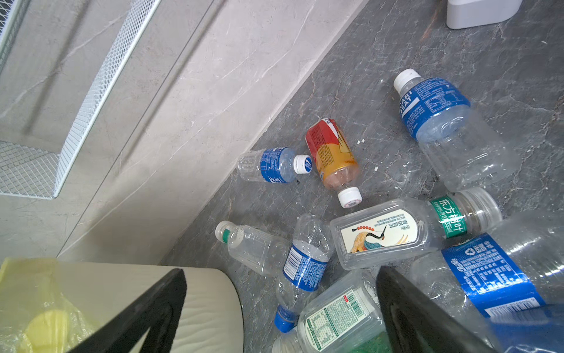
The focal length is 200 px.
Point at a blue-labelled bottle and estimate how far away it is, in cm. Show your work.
Position in the image: (269, 164)
Edge pixels: (275, 148), (275, 182)
Size in the image = 182 - 148 = 34 px
Real size: about 5.9 cm
Depth = focal length * real size / size in the image = 200 * 5.9 / 34 = 34.7 cm
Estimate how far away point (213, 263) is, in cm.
45.8
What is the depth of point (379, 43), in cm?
37.2
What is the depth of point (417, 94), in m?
0.241
